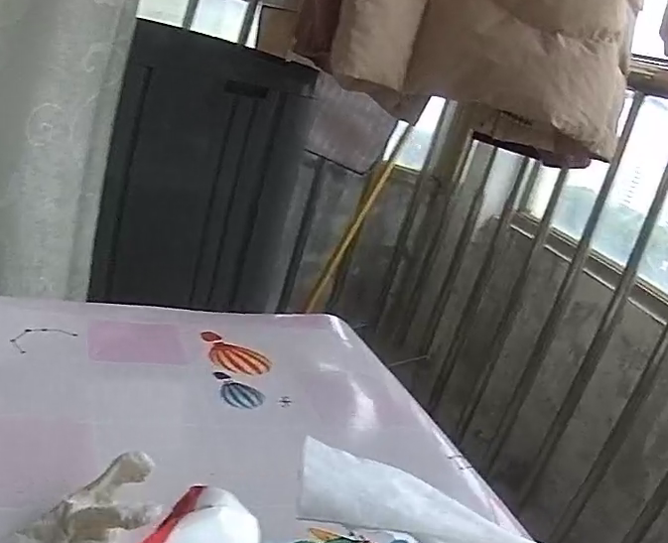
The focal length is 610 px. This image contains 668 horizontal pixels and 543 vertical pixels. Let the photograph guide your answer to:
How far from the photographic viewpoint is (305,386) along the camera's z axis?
0.572 meters

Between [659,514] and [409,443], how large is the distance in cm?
74.2

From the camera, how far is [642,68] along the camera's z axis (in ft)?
3.532

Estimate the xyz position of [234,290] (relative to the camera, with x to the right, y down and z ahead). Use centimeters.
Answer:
(-18.6, 3.3, 115.0)

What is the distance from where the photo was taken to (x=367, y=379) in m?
0.632

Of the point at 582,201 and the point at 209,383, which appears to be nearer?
the point at 209,383

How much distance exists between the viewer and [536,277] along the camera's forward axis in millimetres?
1416

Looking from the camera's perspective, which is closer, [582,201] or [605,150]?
[605,150]

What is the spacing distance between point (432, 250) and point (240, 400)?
4.479 ft

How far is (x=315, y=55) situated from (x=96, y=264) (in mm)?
525

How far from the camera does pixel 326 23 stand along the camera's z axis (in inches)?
37.98

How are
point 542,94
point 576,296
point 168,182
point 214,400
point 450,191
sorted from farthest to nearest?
point 450,191 > point 576,296 > point 168,182 > point 542,94 > point 214,400

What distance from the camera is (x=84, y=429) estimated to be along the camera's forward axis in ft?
1.336

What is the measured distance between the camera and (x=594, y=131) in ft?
2.900

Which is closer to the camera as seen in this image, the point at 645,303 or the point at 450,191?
the point at 645,303

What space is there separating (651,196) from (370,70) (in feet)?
2.048

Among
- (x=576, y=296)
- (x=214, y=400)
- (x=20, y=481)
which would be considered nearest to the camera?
(x=20, y=481)

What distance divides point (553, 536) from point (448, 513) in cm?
101.6

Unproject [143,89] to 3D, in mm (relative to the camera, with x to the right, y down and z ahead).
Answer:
(-316, -325, 985)

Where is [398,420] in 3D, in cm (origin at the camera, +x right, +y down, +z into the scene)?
(6.1, 13.9, 56.0)

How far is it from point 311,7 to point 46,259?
24.02 inches

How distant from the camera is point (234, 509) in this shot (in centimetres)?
22.4

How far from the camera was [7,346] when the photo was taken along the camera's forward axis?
48.8 cm
